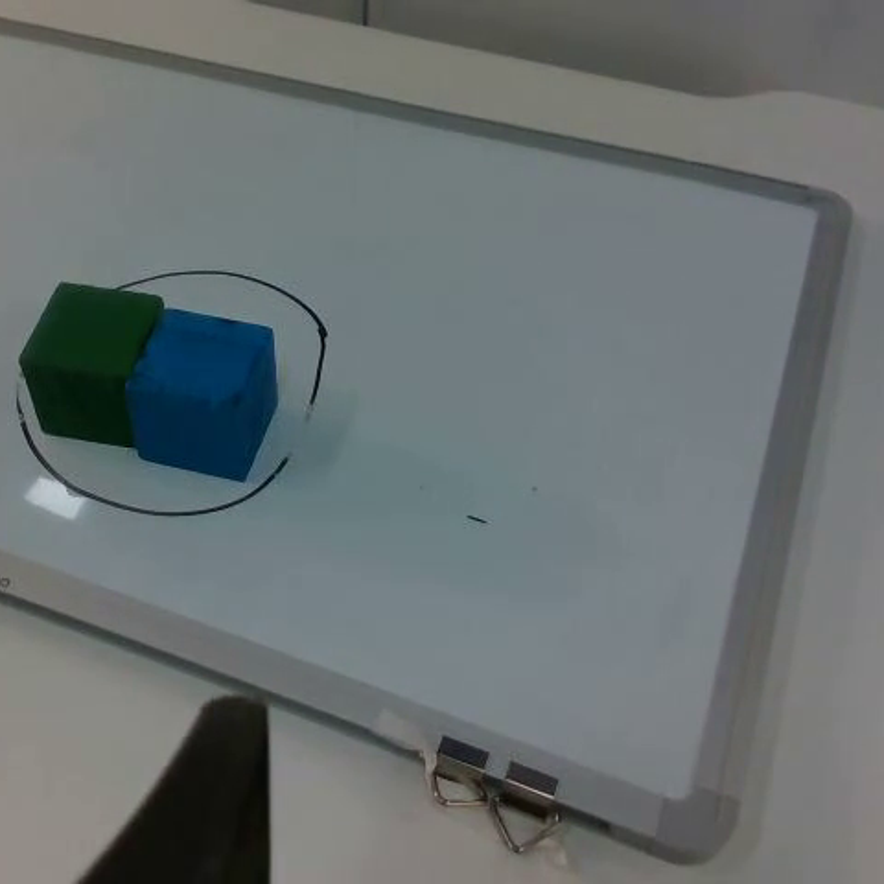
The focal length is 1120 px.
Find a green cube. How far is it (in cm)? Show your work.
Location: (87, 341)
Opposite edges: (67, 436), (101, 290)
Size in the image = sqrt((101 - 67)**2 + (436 - 290)**2) = 150 px
Physical size ~ 6.6 cm
Depth = focal length * physical size / size in the image = 1120 * 6.6 / 150 = 49.3 cm
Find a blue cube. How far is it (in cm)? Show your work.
Location: (201, 387)
Opposite edges: (187, 468), (216, 318)
Size in the image = sqrt((216 - 187)**2 + (468 - 318)**2) = 153 px
Physical size ~ 6.6 cm
Depth = focal length * physical size / size in the image = 1120 * 6.6 / 153 = 48.3 cm
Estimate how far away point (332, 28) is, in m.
0.751
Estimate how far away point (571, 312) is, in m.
0.558
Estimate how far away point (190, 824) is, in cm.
9.1
